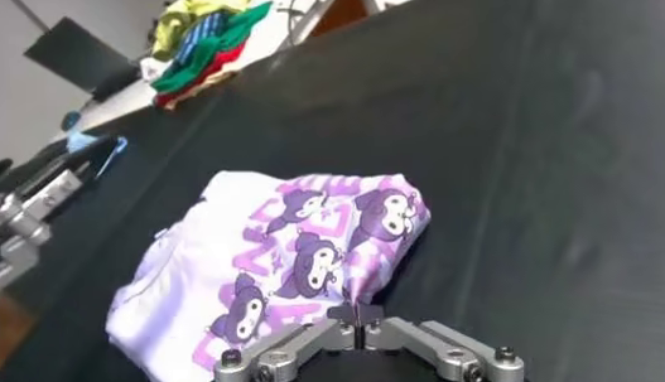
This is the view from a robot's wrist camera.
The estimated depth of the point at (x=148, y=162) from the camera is 71.4 cm.
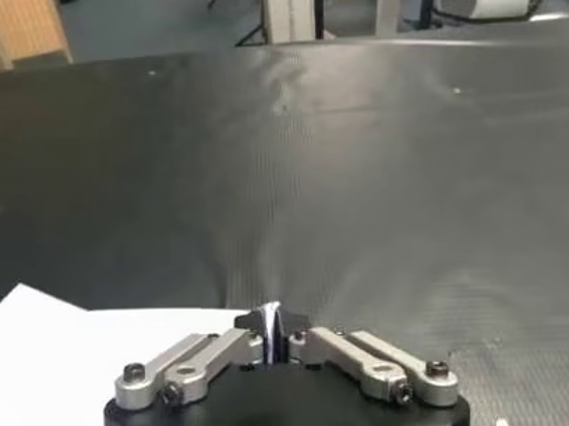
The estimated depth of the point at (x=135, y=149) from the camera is 35.5 cm.
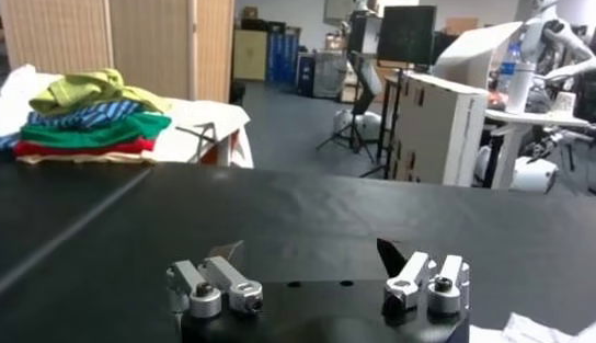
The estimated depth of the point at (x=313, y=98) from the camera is 631.0 cm.
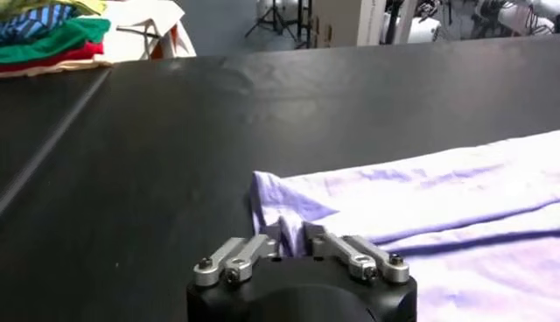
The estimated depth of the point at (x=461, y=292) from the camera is 22.6 cm.
